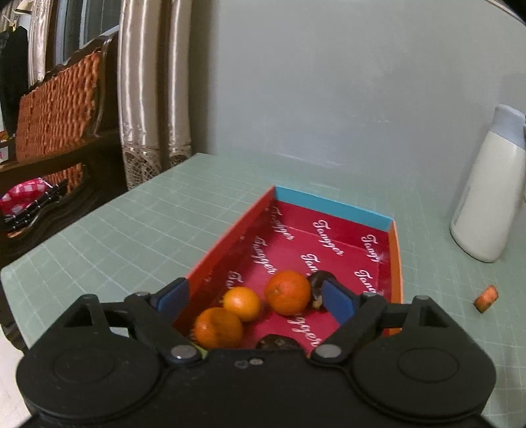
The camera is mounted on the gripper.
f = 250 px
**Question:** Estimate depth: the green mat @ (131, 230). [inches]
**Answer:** Somewhere near 12.4in.

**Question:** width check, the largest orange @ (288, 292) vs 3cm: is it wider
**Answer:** Yes.

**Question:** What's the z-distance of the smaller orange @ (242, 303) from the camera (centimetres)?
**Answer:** 19.7cm.

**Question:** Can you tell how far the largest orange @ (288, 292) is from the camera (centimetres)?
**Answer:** 20.0cm from the camera.

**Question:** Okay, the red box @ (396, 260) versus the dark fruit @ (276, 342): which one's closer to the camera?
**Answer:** Looks like the dark fruit.

